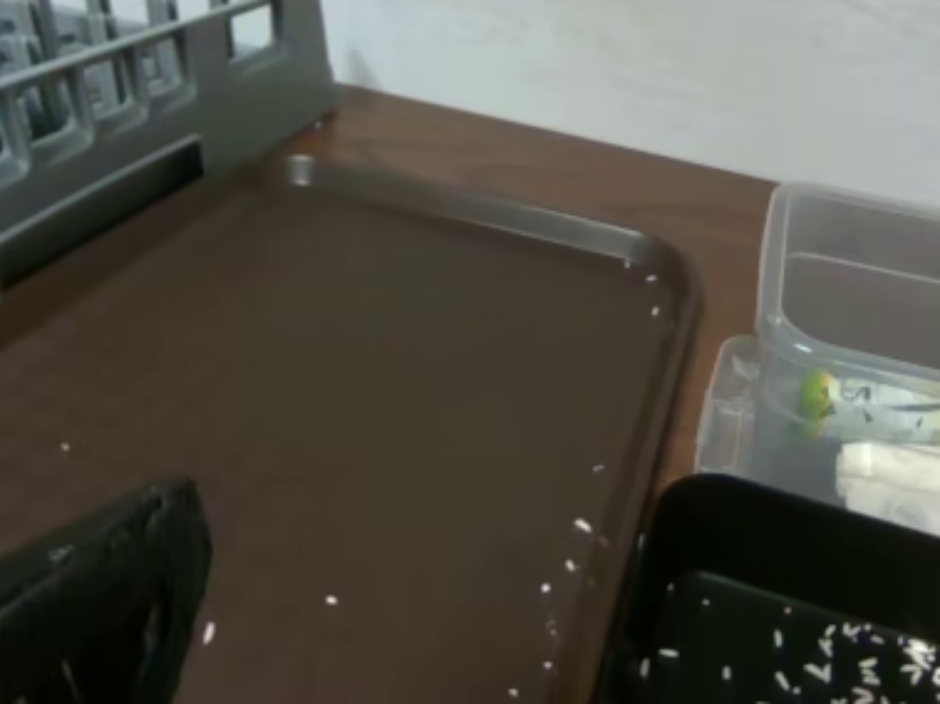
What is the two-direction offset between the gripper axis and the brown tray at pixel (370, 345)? left by 10.7 cm, then down by 12.7 cm
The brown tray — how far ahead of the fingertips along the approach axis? 25.7 cm
